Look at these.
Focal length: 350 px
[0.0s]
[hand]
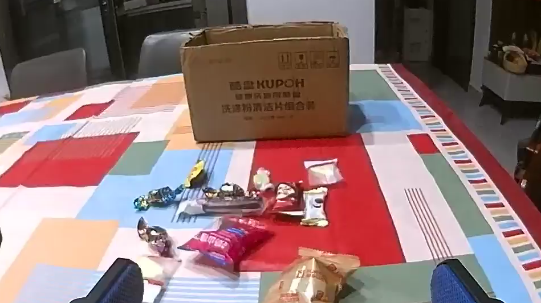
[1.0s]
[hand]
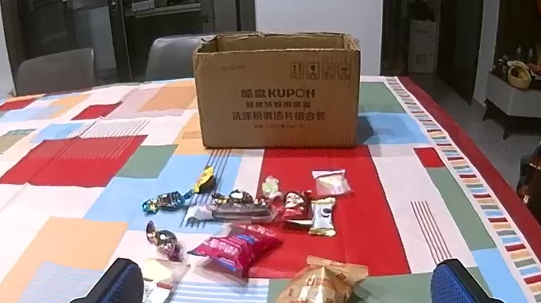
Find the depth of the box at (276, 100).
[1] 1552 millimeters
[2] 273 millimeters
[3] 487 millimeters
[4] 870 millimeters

[3]

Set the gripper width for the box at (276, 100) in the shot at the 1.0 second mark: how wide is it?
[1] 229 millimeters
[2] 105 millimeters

[1]

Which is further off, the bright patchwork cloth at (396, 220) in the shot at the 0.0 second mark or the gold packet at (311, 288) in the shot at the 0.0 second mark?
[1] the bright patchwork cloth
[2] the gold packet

[1]

